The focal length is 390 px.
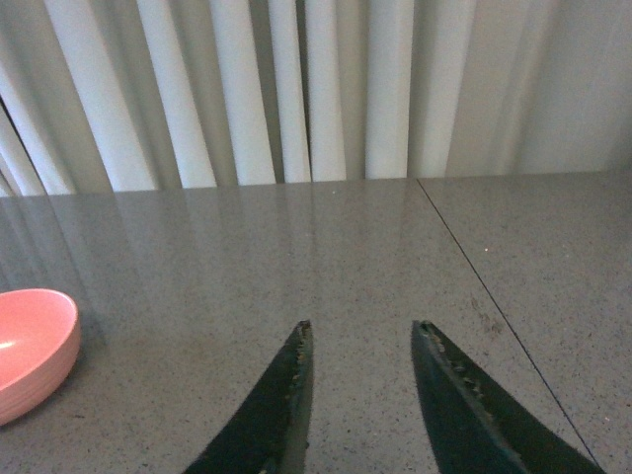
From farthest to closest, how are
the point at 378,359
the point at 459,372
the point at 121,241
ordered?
the point at 121,241 → the point at 378,359 → the point at 459,372

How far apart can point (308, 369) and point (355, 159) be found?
650mm

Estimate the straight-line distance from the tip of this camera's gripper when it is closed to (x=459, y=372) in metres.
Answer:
0.03

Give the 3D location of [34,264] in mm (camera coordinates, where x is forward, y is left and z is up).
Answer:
(502, 364, -29)

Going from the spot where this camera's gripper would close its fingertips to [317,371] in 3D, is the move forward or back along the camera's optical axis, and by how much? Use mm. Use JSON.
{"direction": "forward", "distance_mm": 233}

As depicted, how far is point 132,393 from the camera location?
12.58 inches

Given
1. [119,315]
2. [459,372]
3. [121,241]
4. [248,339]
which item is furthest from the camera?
[121,241]

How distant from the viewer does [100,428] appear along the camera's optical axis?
0.29 metres

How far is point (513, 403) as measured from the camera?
0.230 ft

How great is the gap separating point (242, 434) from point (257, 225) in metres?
0.52

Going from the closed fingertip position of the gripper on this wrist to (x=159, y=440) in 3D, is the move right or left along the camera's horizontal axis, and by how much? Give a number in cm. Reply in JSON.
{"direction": "left", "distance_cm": 12.2}

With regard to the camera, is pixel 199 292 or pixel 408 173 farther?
pixel 408 173

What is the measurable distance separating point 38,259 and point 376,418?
0.48 meters

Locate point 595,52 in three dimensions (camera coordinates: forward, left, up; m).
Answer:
(0.620, -0.445, 0.301)

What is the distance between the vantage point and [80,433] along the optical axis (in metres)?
0.29

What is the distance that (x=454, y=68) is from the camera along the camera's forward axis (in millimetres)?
611

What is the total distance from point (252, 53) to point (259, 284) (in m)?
0.36

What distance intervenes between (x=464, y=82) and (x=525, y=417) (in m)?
0.67

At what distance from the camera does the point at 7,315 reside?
355mm

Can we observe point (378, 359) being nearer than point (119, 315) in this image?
Yes

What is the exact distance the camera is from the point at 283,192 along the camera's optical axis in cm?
66.8

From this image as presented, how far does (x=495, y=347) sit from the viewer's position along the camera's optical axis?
351 millimetres

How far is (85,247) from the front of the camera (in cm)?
53.4

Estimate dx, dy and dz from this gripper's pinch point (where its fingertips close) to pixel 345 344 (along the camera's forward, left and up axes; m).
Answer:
(0.261, -0.019, -0.071)

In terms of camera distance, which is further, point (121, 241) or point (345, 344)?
point (121, 241)

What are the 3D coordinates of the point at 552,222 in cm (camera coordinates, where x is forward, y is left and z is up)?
(54.9, -33.2, 2.7)

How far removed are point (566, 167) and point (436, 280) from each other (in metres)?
0.47
